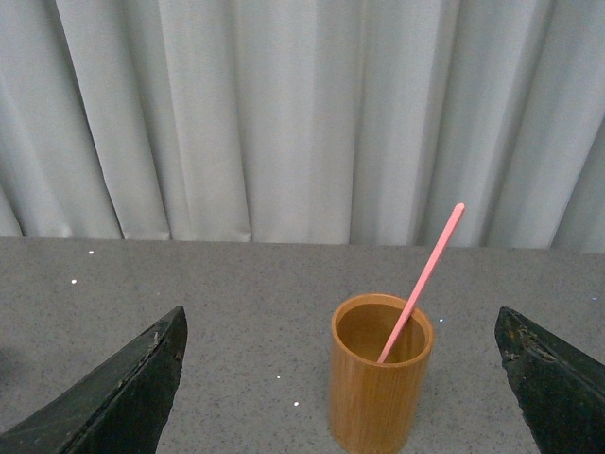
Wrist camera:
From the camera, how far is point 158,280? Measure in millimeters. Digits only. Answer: 562
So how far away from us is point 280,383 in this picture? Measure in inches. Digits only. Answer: 16.1
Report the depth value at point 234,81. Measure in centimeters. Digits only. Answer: 53.7
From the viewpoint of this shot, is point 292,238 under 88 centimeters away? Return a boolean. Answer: true
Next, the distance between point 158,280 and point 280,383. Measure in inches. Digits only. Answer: 10.3
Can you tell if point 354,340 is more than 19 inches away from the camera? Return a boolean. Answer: false
